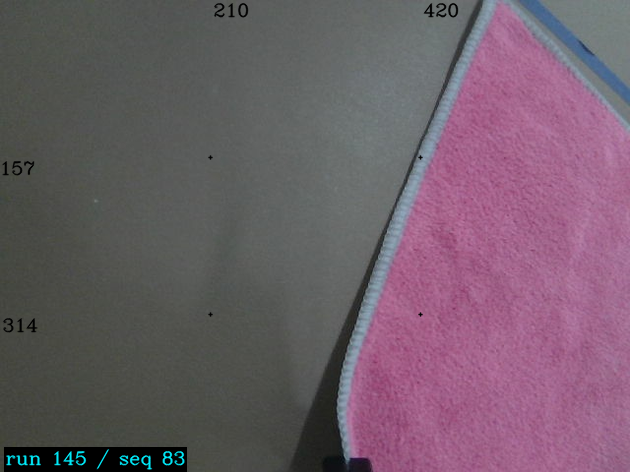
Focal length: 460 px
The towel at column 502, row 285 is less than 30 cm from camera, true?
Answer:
yes
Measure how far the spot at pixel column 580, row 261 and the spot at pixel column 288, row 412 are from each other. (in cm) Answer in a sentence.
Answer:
I get 16.5 cm.
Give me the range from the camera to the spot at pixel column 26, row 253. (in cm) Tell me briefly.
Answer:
Maybe 13.2 cm.
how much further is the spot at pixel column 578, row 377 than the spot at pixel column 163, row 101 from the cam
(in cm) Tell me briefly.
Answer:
Just about 6.8 cm.
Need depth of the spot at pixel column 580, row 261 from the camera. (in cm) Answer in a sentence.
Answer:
It's about 22.9 cm away.
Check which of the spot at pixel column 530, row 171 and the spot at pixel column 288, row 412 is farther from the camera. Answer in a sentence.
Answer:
It's the spot at pixel column 530, row 171.
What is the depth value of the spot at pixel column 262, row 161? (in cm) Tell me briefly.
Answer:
Close to 16.6 cm.
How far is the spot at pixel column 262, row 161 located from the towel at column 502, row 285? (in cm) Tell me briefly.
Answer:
Roughly 12.1 cm.
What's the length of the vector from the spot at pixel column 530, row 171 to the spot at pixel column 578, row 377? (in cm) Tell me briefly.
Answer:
10.2 cm or so.
